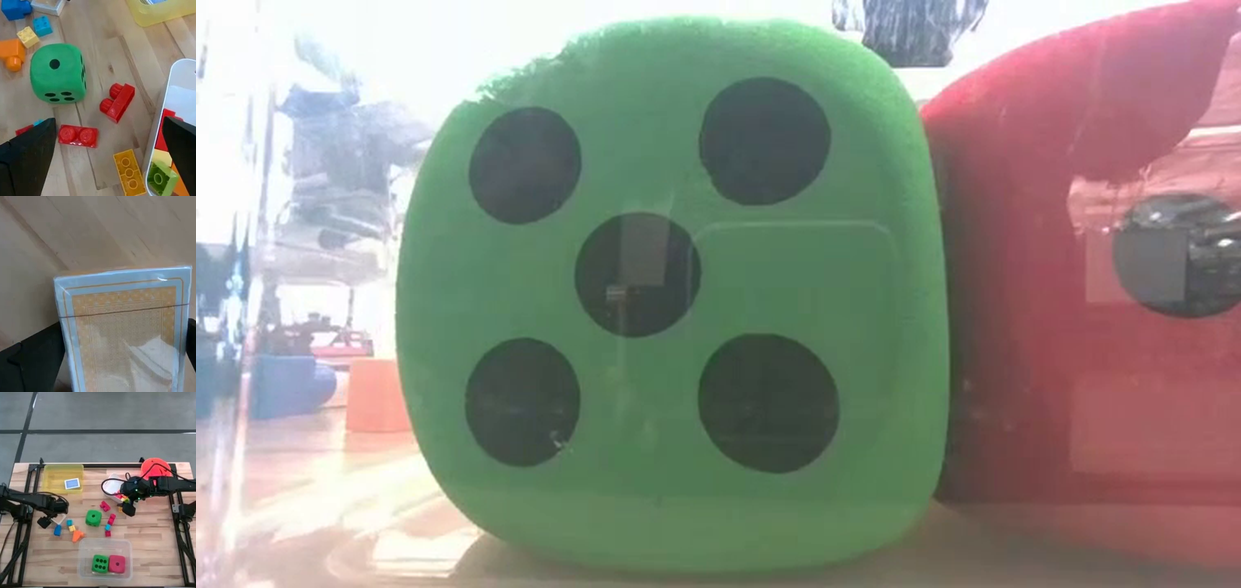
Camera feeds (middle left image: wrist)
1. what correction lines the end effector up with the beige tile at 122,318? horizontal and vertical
0.3 centimetres left and 1.5 centimetres up to line up with the beige tile at 122,318.
